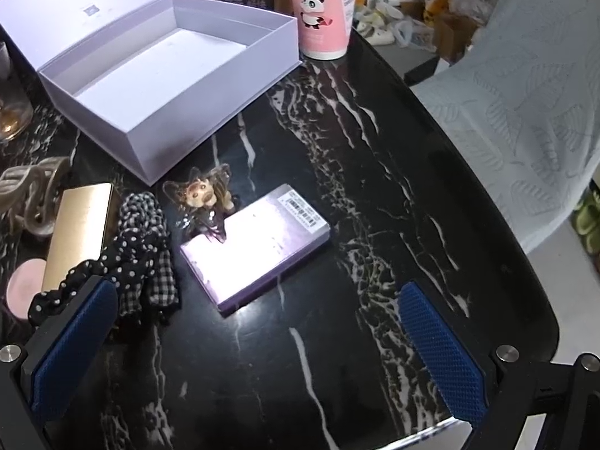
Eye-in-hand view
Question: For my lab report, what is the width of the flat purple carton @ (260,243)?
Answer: 2.1 inches, roughly.

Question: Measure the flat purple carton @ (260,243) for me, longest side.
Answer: I'd guess 3.5 inches.

